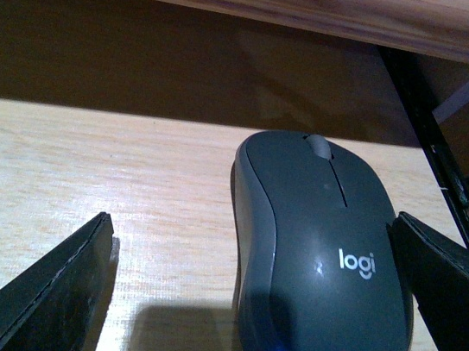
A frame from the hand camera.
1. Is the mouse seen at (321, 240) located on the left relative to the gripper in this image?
No.
